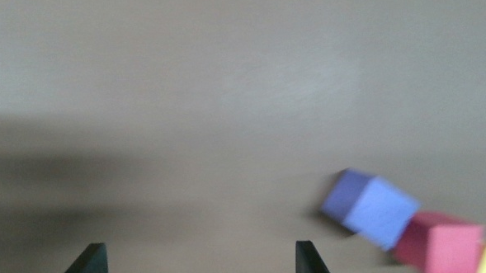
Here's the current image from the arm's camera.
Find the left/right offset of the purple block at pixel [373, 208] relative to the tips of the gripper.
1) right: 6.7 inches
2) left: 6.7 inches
1
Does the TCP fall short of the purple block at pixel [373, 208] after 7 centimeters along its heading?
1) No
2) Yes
2
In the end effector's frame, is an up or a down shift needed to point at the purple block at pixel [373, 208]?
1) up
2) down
2
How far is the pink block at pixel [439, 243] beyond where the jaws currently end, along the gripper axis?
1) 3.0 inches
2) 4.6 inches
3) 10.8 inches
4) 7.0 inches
4
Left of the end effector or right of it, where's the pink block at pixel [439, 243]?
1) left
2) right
2
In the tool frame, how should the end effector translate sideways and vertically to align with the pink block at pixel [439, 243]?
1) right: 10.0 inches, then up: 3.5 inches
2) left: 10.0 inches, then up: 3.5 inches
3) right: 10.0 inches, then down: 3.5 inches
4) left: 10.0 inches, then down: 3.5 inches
3
